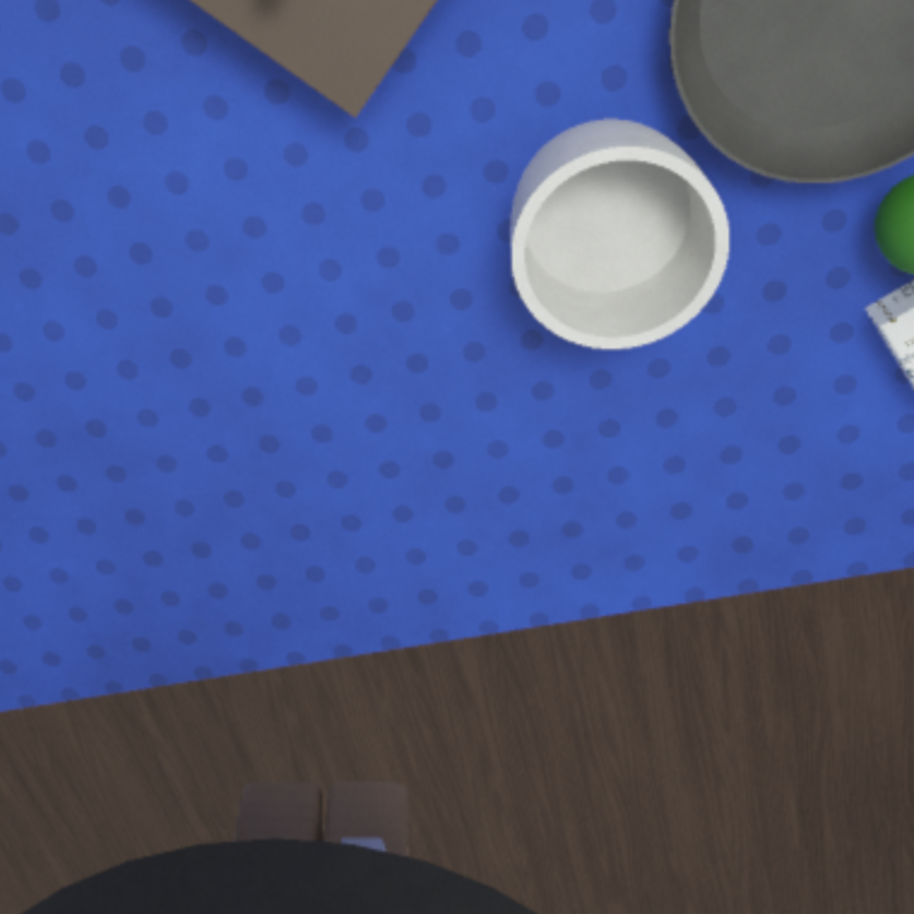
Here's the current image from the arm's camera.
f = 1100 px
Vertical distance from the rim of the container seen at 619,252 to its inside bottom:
0.035 metres
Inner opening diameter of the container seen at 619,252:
0.060 metres
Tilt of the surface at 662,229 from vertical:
90 degrees
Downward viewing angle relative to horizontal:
58 degrees
